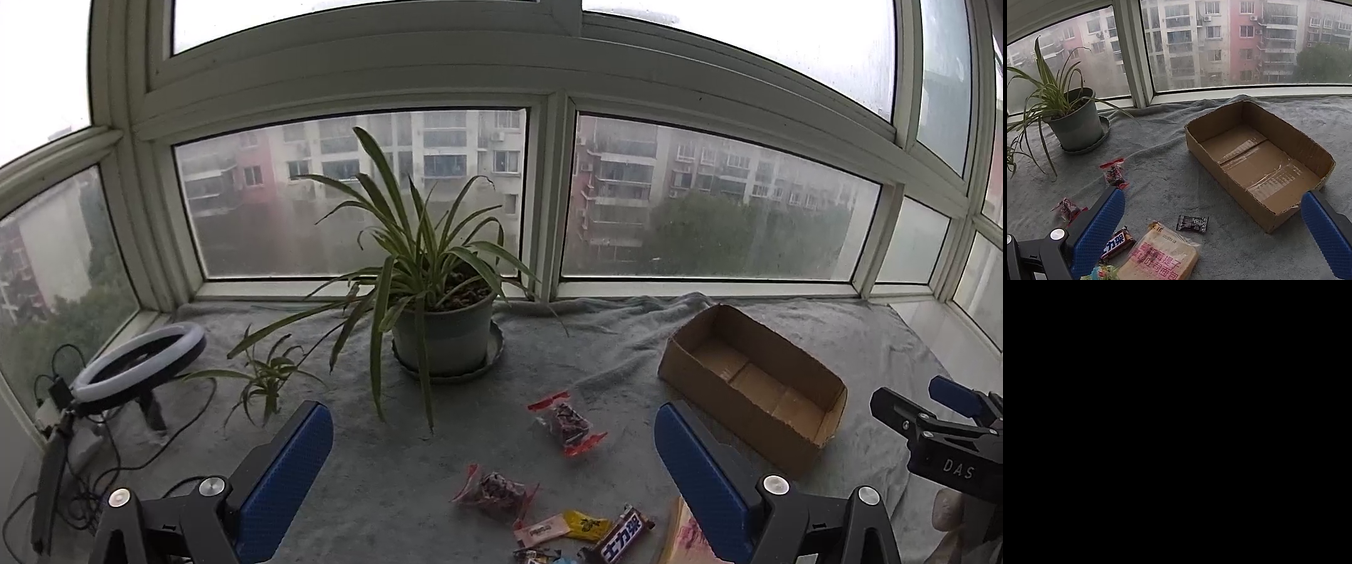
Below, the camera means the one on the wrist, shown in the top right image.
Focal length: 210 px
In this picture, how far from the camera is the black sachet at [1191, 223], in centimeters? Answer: 31.6 centimeters
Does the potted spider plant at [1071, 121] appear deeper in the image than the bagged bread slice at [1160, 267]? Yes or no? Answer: Yes
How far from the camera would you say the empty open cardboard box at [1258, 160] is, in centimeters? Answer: 39.5 centimeters
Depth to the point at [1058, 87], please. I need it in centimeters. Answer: 43.7 centimeters
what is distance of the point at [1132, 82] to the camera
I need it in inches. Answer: 21.0 inches
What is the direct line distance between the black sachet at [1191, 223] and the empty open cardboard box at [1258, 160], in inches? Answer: 7.2 inches
